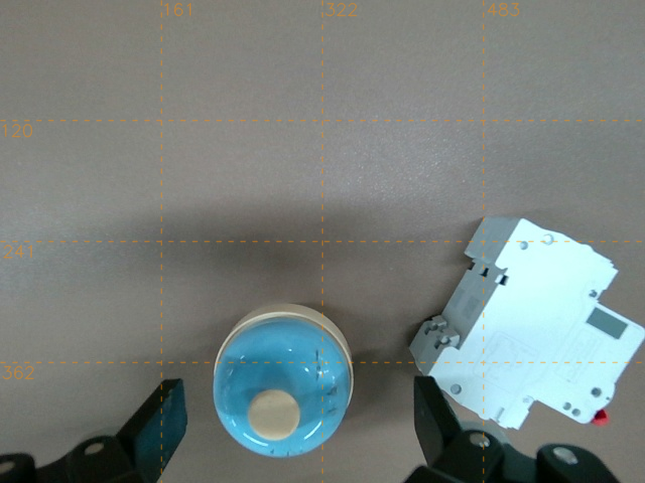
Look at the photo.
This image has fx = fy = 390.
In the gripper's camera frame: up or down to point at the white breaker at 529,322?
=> Up
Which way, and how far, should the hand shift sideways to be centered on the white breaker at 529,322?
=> Right by 8.9 centimetres
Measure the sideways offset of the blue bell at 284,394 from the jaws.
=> Left by 0.5 centimetres
